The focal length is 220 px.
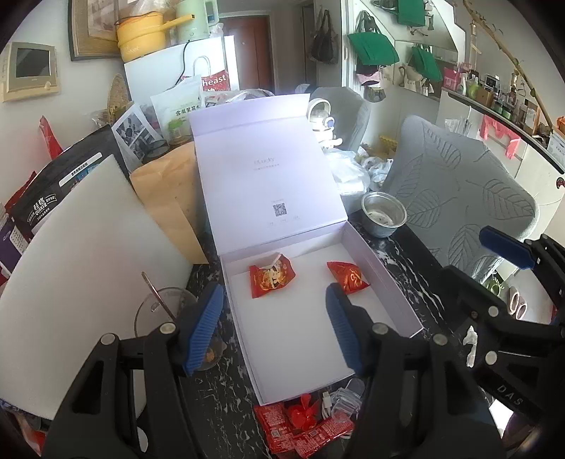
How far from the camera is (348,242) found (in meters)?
0.366

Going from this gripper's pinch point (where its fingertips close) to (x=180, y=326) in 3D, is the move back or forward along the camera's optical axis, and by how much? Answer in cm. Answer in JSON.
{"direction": "back", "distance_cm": 5.5}

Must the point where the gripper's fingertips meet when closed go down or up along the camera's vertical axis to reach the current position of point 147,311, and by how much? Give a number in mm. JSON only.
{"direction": "down", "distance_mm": 64}

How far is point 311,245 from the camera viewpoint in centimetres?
36.9

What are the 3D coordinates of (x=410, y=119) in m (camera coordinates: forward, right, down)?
(0.434, 0.355, -0.283)

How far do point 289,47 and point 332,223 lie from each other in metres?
3.450

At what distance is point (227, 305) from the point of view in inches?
12.59

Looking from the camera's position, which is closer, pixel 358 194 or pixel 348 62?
pixel 358 194

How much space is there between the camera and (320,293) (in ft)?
1.058

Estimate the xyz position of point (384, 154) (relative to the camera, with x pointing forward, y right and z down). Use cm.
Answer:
(205.7, 119.5, -80.1)

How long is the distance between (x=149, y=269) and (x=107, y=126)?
22.6 centimetres

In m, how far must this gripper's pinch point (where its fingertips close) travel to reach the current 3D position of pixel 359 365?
0.076

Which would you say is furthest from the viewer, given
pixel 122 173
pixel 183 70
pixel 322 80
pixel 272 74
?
pixel 272 74

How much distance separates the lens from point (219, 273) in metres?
0.364

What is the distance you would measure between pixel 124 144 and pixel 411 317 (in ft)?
2.309

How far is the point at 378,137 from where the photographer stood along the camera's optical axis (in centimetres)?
206.7

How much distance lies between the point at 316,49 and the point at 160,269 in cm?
233.0

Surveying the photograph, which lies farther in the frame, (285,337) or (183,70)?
(183,70)

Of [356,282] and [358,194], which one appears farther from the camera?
[358,194]

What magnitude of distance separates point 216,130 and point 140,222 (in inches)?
8.29

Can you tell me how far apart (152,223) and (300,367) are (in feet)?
0.977

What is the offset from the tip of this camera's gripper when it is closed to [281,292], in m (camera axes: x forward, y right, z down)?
(0.198, 0.010, 0.067)

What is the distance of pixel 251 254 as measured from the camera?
1.101 ft

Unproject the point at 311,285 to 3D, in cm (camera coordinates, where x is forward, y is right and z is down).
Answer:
(33.3, 5.8, 9.2)

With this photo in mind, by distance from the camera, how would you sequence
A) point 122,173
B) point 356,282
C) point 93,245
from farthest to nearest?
point 356,282 → point 122,173 → point 93,245

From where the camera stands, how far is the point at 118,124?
412mm

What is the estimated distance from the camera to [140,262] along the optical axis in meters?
0.254
